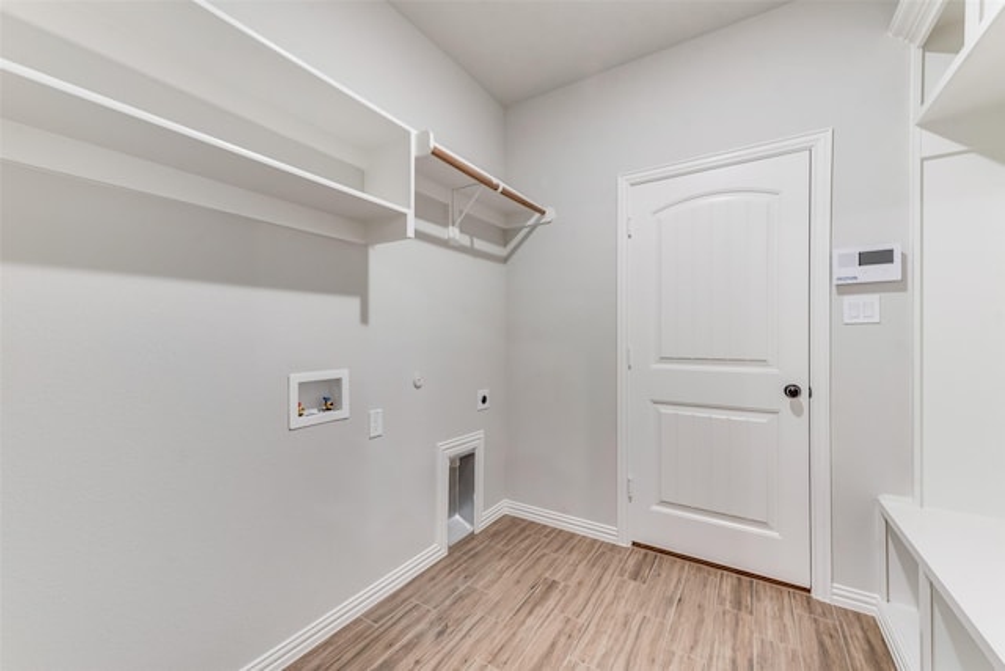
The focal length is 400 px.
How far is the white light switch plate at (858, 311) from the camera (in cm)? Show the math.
Opposite edges: (842, 309), (880, 309)
Real size ≈ 16.2 cm
Size in pixels = 880 - 842 = 38 px
Distance = focal length × real size / size in pixels = 400 × 16.2 / 38 = 170.5 cm
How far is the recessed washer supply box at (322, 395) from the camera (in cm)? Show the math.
Opposite edges: (288, 398), (349, 398)
Real size ≈ 24.1 cm
Size in pixels = 349 - 288 = 61 px
Distance = focal length × real size / size in pixels = 400 × 24.1 / 61 = 158.0 cm
